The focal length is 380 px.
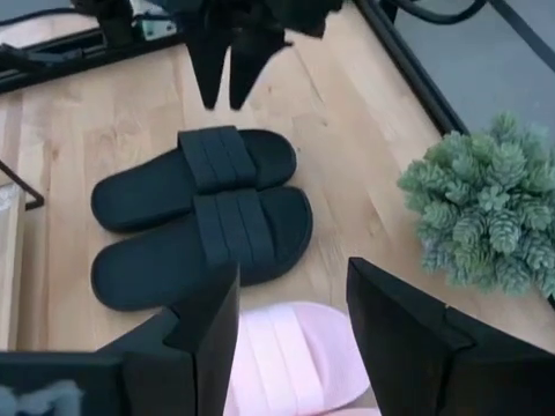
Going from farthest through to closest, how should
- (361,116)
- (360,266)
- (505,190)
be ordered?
(361,116)
(505,190)
(360,266)

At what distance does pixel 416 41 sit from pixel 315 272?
1749mm

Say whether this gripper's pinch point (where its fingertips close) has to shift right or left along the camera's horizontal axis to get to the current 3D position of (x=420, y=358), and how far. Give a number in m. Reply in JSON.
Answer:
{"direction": "right", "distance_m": 0.021}

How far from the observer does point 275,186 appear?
42.8cm

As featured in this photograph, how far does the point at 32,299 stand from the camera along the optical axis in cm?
39.5

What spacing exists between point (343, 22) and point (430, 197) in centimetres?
37.6

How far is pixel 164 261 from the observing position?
1.242 ft

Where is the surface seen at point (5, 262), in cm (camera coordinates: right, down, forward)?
(-28.5, 5.8, 37.2)

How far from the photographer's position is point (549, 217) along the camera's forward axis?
0.863ft

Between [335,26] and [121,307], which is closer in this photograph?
[121,307]

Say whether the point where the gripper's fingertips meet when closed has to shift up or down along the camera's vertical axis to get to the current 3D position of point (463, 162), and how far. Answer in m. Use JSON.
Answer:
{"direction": "up", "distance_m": 0.054}

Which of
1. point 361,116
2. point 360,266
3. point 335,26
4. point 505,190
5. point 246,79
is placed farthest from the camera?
point 335,26

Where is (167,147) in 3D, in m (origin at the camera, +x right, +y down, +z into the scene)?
(-0.146, -0.080, 0.485)

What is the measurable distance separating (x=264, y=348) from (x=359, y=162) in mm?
247

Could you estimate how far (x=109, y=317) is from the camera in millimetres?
381

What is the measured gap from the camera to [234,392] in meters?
0.291

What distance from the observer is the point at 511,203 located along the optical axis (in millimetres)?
276

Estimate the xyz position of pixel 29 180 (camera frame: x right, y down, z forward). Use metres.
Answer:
(-0.329, -0.036, 0.474)

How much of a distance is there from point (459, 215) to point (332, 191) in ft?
0.526

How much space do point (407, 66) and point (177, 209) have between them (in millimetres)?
353

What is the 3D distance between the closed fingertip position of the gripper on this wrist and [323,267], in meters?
0.289

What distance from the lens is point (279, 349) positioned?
308mm

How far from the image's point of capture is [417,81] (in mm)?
490

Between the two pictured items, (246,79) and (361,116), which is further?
(361,116)

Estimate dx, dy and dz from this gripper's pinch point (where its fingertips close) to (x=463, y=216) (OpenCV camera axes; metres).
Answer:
(0.137, -0.012, 0.182)

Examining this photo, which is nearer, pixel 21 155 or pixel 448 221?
pixel 448 221

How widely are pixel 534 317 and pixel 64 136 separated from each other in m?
0.594
